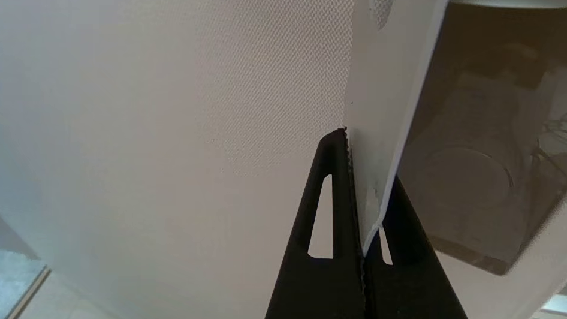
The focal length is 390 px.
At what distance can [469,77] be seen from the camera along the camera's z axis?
0.135m

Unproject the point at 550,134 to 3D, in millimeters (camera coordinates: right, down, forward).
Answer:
(97, -9, 133)

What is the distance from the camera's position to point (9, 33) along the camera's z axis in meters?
0.324

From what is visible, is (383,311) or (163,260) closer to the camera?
(383,311)

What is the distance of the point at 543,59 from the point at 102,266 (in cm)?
74.9

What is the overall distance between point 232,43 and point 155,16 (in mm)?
52

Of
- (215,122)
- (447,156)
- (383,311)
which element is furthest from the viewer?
(215,122)

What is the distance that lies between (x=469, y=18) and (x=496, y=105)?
3.4cm

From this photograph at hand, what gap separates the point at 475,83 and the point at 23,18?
315mm

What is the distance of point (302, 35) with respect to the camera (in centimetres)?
17.8

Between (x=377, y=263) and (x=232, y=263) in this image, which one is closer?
(x=377, y=263)

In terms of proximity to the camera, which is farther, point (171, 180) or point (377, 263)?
point (171, 180)

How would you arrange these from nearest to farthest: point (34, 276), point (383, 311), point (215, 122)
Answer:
point (383, 311), point (215, 122), point (34, 276)

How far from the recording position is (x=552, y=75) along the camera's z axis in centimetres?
12.1

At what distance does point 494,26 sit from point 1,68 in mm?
418

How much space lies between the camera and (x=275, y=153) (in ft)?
0.804

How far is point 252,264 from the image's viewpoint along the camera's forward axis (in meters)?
0.374

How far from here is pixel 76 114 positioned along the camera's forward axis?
36.0cm

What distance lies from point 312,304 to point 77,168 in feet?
1.445

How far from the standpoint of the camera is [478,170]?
0.510 ft

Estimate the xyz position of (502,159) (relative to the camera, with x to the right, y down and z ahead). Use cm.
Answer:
(8.7, 0.0, 14.7)

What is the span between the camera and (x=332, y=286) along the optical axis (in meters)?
0.078

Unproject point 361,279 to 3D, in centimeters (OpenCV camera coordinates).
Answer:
(1.7, 2.6, 8.1)
